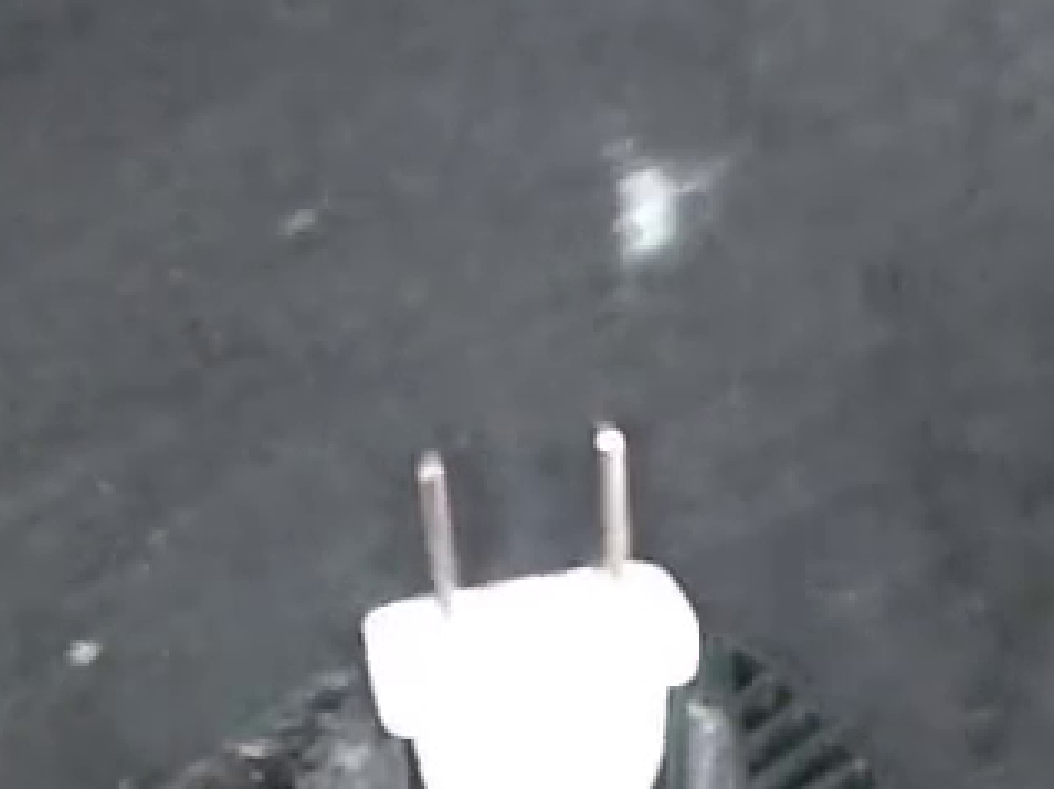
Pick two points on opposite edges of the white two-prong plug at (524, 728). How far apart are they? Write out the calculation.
Physical size ≈ 2.3 cm
Edges: (420, 771), (696, 659)
Apparent size = √((696 − 420)² + (771 − 659)²) = 298 px
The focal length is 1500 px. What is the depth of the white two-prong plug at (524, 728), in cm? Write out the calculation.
Distance = focal length × physical size ÷ apparent size = 1500 × 2.3 ÷ 298 = 11.6 cm
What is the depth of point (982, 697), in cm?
12.7
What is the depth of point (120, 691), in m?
0.114
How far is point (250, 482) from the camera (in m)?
0.109
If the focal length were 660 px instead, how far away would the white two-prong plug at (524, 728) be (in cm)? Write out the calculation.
Distance = focal length × physical size ÷ apparent size = 660 × 2.3 ÷ 298 = 5.1 cm
